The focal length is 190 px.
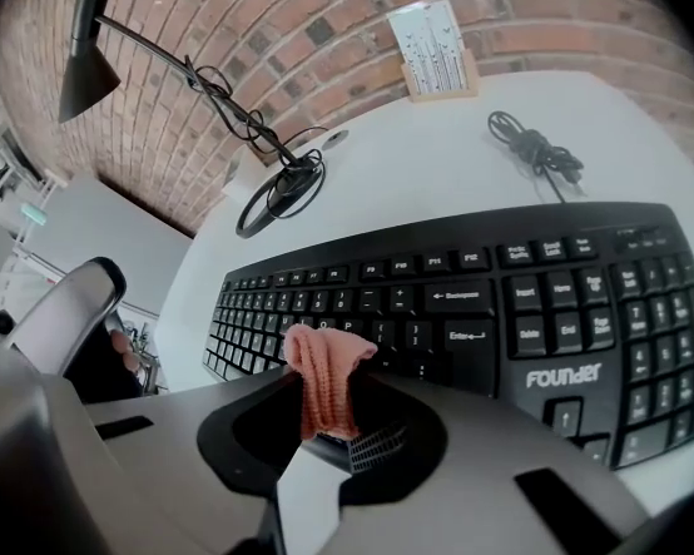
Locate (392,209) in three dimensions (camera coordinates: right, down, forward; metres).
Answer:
(0.042, -0.061, 0.163)

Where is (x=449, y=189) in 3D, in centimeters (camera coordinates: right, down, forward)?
(8.7, -7.2, 14.1)

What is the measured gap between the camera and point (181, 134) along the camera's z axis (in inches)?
13.75

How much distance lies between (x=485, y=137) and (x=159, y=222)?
4.292 ft

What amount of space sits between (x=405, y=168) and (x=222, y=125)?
498 millimetres

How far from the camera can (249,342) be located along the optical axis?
15.7cm

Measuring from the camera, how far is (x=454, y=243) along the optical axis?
0.10m

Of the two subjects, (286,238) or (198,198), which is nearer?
(286,238)

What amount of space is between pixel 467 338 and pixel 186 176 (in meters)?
0.89

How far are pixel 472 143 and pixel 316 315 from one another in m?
0.21

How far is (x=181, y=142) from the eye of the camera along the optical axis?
37.3cm

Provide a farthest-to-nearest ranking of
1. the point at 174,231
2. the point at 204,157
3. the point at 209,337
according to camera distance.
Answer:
the point at 174,231
the point at 204,157
the point at 209,337

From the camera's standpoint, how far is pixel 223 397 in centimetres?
5.9

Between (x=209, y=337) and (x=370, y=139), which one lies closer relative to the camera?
(x=209, y=337)

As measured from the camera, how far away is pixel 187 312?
34.6 centimetres

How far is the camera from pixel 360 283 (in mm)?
123

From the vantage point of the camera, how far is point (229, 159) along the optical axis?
17.66 inches
